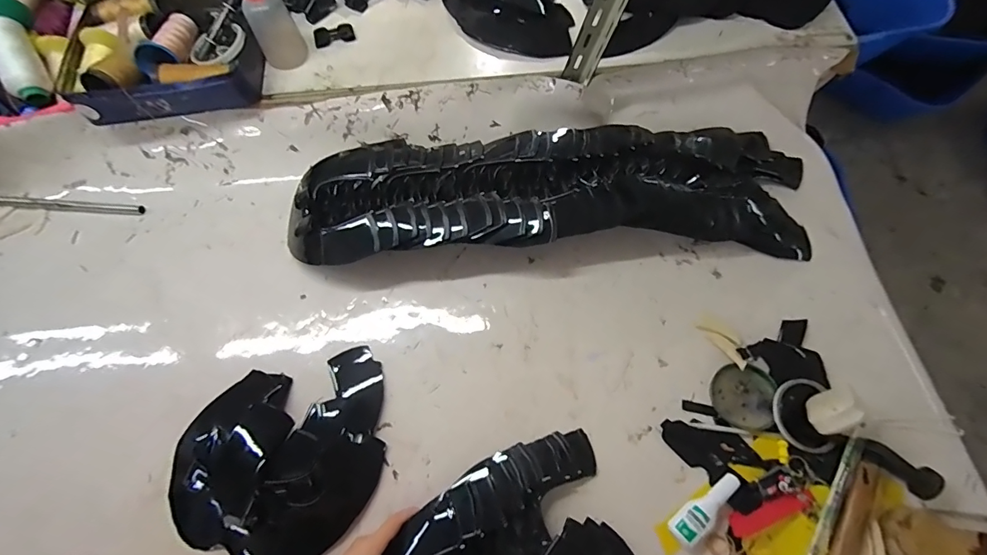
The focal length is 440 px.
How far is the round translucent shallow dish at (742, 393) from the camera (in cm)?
54.2
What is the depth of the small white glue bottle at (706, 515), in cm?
49.2
